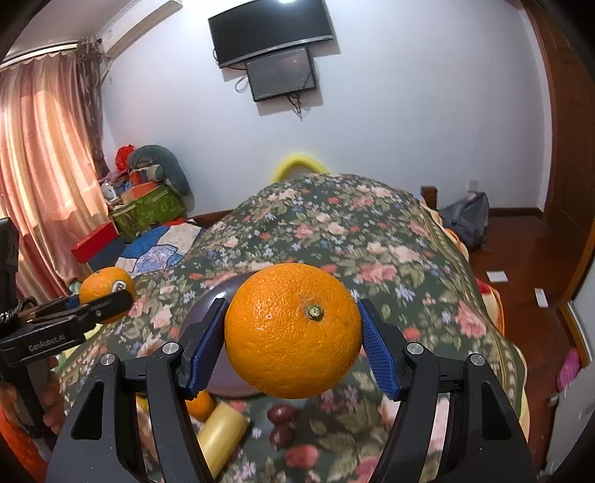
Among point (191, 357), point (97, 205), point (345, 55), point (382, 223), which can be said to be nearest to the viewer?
point (191, 357)

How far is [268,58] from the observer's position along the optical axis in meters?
1.002

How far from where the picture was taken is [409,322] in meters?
0.243

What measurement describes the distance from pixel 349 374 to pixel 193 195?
1.812 meters

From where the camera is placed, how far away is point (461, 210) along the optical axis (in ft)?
3.432

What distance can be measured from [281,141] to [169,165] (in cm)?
84.5

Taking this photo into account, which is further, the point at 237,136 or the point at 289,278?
the point at 237,136

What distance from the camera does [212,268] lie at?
0.459 meters

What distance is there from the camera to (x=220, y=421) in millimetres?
153

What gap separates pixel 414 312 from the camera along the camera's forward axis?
0.250 metres

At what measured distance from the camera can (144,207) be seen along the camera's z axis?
4.441 feet

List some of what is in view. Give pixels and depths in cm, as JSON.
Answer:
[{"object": "floral cloth", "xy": [335, 230], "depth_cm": 47.2}, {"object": "yellow fruit", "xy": [219, 432], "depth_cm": 14.4}]

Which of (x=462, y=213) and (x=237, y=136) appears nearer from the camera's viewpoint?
(x=462, y=213)

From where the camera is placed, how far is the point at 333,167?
1.402 m

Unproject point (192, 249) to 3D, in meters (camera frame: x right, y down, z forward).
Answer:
(-0.293, 0.007, 0.644)

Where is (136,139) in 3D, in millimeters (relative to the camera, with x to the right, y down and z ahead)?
(-1337, -927, 1498)

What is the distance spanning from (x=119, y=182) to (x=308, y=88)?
1584mm

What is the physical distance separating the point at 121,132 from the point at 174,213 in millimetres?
1014
